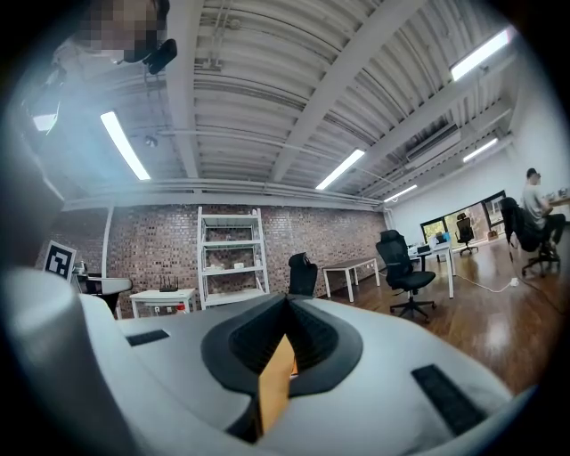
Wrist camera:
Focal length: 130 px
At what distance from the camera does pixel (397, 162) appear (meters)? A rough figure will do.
Somewhere near 2.8 metres.
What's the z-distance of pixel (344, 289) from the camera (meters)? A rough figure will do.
Somewhere near 3.1 metres.
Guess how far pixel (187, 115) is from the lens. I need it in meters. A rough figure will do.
1.0 metres, roughly.
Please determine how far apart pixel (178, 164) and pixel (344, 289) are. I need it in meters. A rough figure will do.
Looks like 4.6 metres.
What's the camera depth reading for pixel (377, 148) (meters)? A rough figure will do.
2.2 metres.
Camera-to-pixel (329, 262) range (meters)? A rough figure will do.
Pixel (329, 262) sits about 3.2 metres away.
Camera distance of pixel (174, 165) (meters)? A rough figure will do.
Somewhere near 2.0 metres.
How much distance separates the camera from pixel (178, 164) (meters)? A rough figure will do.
2.0 metres from the camera.
